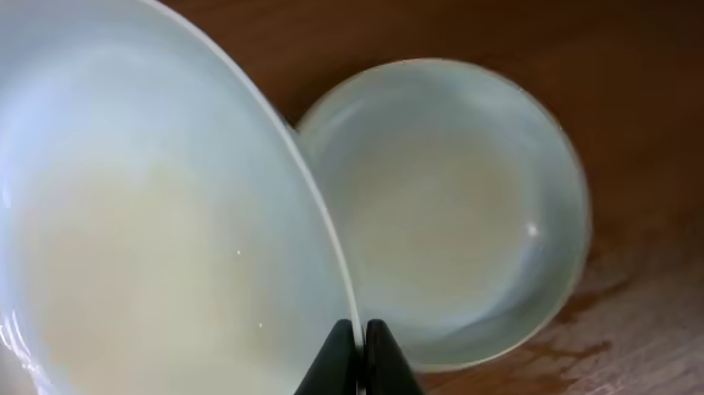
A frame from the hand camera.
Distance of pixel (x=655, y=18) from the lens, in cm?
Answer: 28.7
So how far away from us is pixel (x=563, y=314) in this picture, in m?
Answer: 0.251
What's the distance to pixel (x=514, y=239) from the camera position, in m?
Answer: 0.255
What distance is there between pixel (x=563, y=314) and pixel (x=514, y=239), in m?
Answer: 0.057
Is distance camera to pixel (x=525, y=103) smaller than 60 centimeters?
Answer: Yes
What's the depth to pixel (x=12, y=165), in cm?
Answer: 12.5
